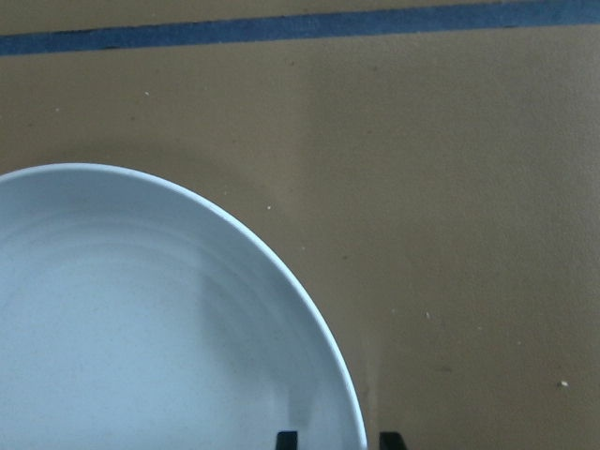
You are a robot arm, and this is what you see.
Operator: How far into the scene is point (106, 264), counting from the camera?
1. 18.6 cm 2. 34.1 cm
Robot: 1
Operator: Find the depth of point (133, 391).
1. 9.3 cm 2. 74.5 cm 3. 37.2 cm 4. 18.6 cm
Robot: 4
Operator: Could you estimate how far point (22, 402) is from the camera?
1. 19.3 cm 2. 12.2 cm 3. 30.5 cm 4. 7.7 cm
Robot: 1
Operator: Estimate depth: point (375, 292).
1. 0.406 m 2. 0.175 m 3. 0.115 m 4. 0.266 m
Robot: 2
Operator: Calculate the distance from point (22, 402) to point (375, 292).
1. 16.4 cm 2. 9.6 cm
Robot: 1
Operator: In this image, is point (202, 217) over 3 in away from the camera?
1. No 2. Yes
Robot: 2
